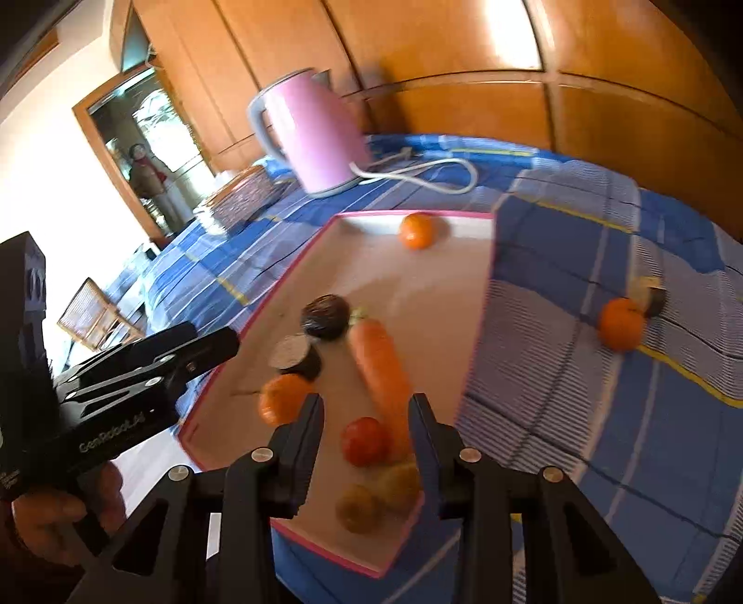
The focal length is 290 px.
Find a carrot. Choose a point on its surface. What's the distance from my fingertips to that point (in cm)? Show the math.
Where the fingertips would meet: at (367, 402), depth ≈ 12.9 cm
Carrot: at (370, 343), depth ≈ 19.1 cm
Ahead = object depth - fingertip depth = 19.1 - 12.9 = 6.2 cm
Right of the fingertips ≈ 0.3 cm
Down from the fingertips ≈ -2.3 cm
Straight-line distance = √(ahead² + right² + down²) = √(6.2² + 0.3² + (-2.3)²) = 6.6 cm
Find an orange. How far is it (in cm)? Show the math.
Position in the image: (416, 233)
Edge pixels: (398, 230), (434, 230)
Apparent size = 434 - 398 = 36 px
Actual size ≈ 3.6 cm
Depth = focal length · actual size / apparent size = 290 · 3.6 / 36 = 29.0 cm
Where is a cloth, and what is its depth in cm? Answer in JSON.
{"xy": [522, 403], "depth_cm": 15.9}
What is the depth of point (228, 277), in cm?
40.8
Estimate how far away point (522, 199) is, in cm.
29.6
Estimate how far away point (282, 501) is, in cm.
6.2
